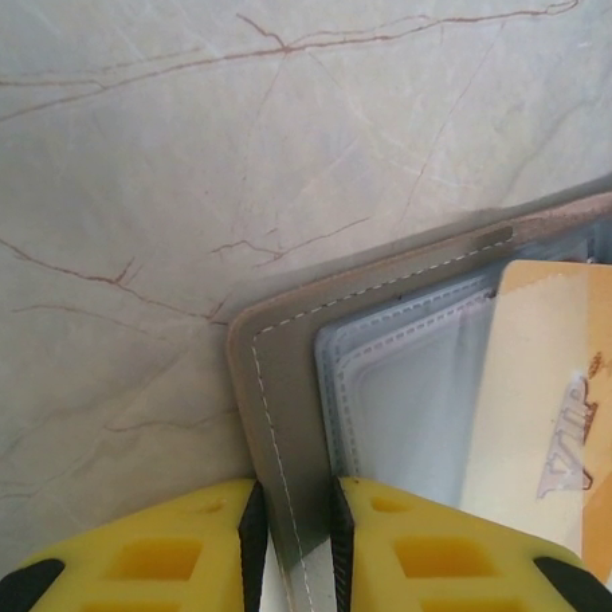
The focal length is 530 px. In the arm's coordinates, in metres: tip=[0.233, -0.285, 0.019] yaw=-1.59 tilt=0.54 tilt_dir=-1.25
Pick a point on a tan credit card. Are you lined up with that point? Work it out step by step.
Tan credit card: pixel (593, 344)
Spot straight below the gripper: (297, 504)
Gap right in the image ~ 0.058 m
Gap up in the image ~ 0.024 m
Image right, in the arm's axes = (cos(yaw), sin(yaw)) = (cos(-1.59), sin(-1.59)) = (-0.019, -1.000)
Image up, in the arm's axes = (-sin(yaw), cos(yaw)) = (1.000, -0.019)
Move = gap right * image right + gap up * image up = 0.058 * (-0.019, -1.000) + 0.024 * (1.000, -0.019) = (0.023, -0.058) m
Goal = tip + move = (0.233, -0.285) + (0.023, -0.058) = (0.256, -0.343) m
Length of the move = sqrt(0.023**2 + (-0.058)**2) = 0.062 m
Lined up (within 0.02 m)? 0.062 >= 0.02, so no
